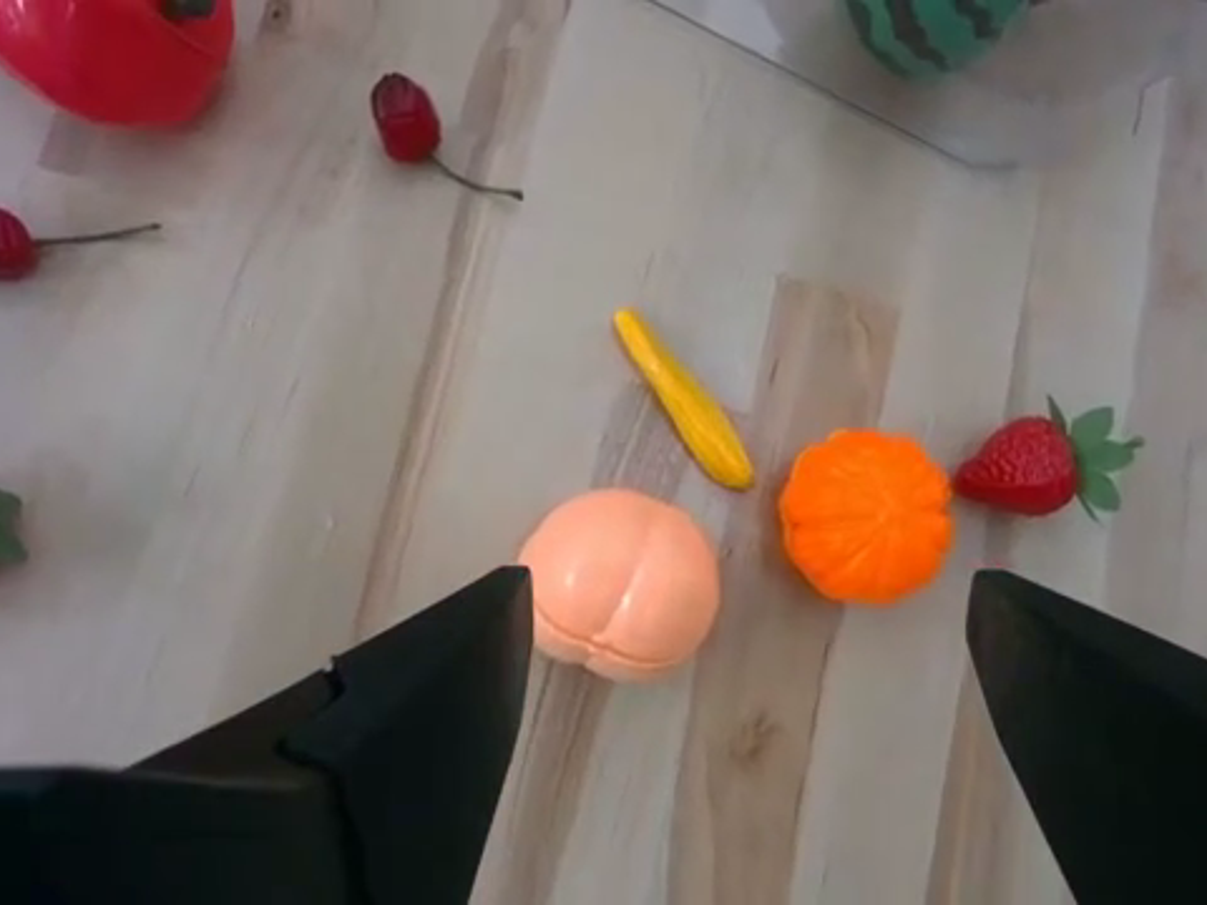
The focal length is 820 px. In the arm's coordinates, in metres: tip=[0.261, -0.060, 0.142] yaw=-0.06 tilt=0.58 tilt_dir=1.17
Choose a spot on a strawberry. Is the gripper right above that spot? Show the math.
Strawberry: pixel (1044, 463)
Going straight down, the gripper lands at: (638, 610)
Error right in the image ≈ 0.127 m
Error up in the image ≈ 0.045 m
Image right, in the arm's axes = (cos(yaw), sin(yaw)) = (cos(-0.06), sin(-0.06)) = (0.998, -0.060)
Image up, in the arm's axes = (-sin(yaw), cos(yaw)) = (0.060, 0.998)
Move = error right × image right + error up × image up = 0.127 × (0.998, -0.060) + 0.045 × (0.060, 0.998) = (0.129, 0.037) m
Target = tip + move = (0.261, -0.060) + (0.129, 0.037) = (0.390, -0.023) m
Distance to move = √(0.129² + 0.037²) = 0.134 m
Lined up (within 0.02 m)? 0.134 ≥ 0.02, so no
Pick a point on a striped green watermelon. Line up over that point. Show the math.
Striped green watermelon: pixel (934, 46)
Going straight down, the gripper lands at: (638, 610)
Error right in the image ≈ 0.091 m
Error up in the image ≈ 0.173 m
Image right, in the arm's axes = (cos(yaw), sin(yaw)) = (cos(-0.06), sin(-0.06)) = (0.998, -0.060)
Image up, in the arm's axes = (-sin(yaw), cos(yaw)) = (0.060, 0.998)
Move = error right × image right + error up × image up = 0.091 × (0.998, -0.060) + 0.173 × (0.060, 0.998) = (0.101, 0.167) m
Target = tip + move = (0.261, -0.060) + (0.101, 0.167) = (0.362, 0.107) m
Distance to move = √(0.101² + 0.167²) = 0.195 m
Lined up before the move (within 0.02 m)? 0.195 ≥ 0.02, so no
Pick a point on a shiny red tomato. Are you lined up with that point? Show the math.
Shiny red tomato: pixel (124, 64)
Going straight down, the gripper lands at: (638, 610)
Error right in the image ≈ -0.133 m
Error up in the image ≈ 0.136 m
Image right, in the arm's axes = (cos(yaw), sin(yaw)) = (cos(-0.06), sin(-0.06)) = (0.998, -0.060)
Image up, in the arm's axes = (-sin(yaw), cos(yaw)) = (0.060, 0.998)
Move = error right × image right + error up × image up = -0.133 × (0.998, -0.060) + 0.136 × (0.060, 0.998) = (-0.125, 0.144) m
Target = tip + move = (0.261, -0.060) + (-0.125, 0.144) = (0.136, 0.084) m
Distance to move = √((-0.125)² + 0.144²) = 0.191 m
Lined up (within 0.02 m)? 0.191 ≥ 0.02, so no
